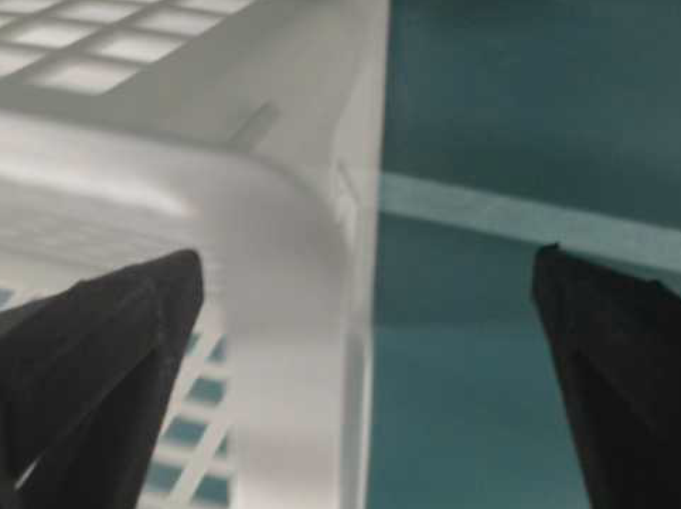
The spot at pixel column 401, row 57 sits 22 cm from the camera.
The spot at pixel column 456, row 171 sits 24 cm from the camera.
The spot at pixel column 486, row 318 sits 26 cm from the camera.
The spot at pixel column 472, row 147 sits 23 cm from the camera.
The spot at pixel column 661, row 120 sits 21 cm from the camera.
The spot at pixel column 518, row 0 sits 21 cm from the camera.
